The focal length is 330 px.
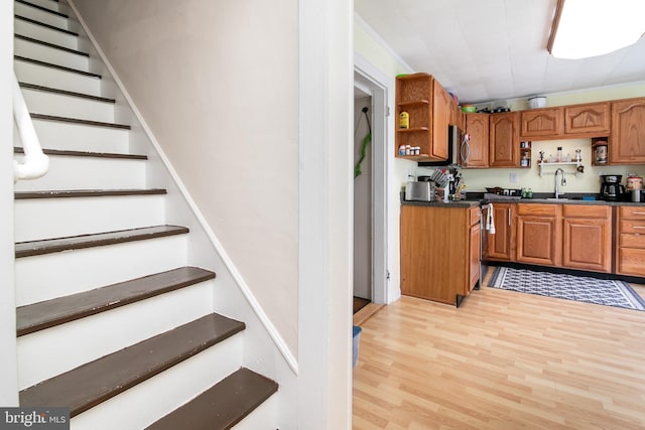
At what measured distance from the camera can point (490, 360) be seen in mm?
2115

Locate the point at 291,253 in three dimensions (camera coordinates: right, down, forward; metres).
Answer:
(-0.12, 0.14, 1.24)

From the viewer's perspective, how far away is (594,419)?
1.58 meters

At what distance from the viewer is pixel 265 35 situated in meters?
1.27

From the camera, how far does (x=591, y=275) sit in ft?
13.0

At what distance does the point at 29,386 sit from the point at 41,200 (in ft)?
2.19

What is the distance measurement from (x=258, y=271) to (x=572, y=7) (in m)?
2.53

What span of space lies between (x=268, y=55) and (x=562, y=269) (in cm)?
443

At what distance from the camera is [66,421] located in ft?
2.79

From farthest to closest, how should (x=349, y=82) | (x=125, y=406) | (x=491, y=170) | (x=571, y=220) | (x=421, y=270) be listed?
(x=491, y=170) > (x=571, y=220) > (x=421, y=270) > (x=349, y=82) > (x=125, y=406)

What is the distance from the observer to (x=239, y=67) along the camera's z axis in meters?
1.36

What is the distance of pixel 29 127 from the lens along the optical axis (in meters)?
0.68

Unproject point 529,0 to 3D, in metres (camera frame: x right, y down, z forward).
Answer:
(1.40, -1.45, 2.25)

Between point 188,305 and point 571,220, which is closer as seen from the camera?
point 188,305

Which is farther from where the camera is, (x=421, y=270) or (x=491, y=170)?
(x=491, y=170)

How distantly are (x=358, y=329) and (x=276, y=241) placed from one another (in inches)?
35.3

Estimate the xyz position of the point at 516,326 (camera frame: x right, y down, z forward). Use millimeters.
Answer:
(1524, 879, 2611)

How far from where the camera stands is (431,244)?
3174mm

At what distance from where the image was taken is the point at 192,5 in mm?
1524

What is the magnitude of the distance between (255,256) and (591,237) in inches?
164

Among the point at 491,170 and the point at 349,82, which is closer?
the point at 349,82

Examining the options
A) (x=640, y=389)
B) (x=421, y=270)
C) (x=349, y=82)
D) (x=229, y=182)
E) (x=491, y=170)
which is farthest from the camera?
(x=491, y=170)

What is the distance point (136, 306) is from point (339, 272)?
0.75 meters
